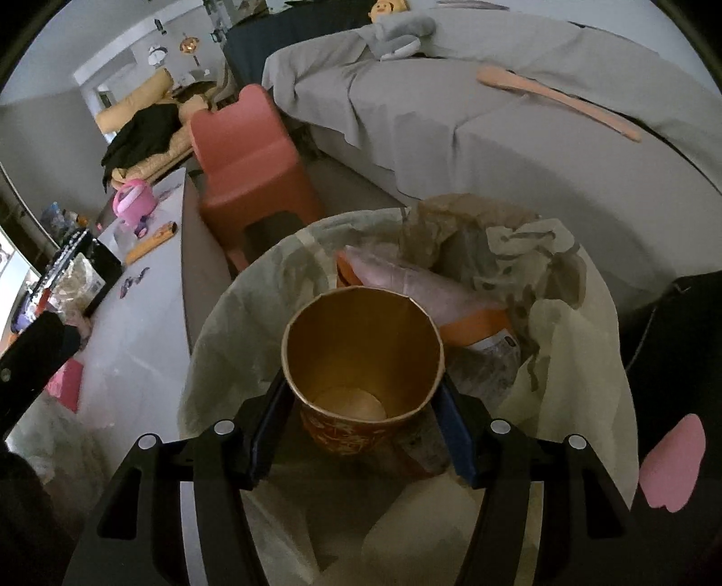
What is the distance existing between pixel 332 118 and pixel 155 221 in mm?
667

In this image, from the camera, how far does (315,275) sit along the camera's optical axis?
184 millimetres

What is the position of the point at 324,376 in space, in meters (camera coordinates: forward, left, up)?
(0.141, 0.020, -0.038)

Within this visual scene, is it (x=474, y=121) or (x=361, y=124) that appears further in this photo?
(x=361, y=124)

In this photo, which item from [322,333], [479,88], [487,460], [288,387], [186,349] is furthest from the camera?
[479,88]

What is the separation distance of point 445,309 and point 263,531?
0.141 metres

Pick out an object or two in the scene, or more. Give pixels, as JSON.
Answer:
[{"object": "orange-and-clear wrapper", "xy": [429, 293]}, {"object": "trash bag", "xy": [578, 352]}]

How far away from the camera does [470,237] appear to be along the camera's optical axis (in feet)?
0.495

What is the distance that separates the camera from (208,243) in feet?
2.035

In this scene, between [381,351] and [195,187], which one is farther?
[195,187]

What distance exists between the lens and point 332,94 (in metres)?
0.732

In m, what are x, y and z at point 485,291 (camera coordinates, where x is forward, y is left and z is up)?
(0.142, -0.067, 0.006)

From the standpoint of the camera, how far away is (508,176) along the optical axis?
38.8cm

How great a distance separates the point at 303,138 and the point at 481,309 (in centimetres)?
146.3

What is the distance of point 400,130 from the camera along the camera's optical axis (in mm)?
570

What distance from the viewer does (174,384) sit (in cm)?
25.8

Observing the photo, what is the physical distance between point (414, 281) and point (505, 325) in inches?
2.12

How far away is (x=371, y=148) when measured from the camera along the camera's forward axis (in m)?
0.734
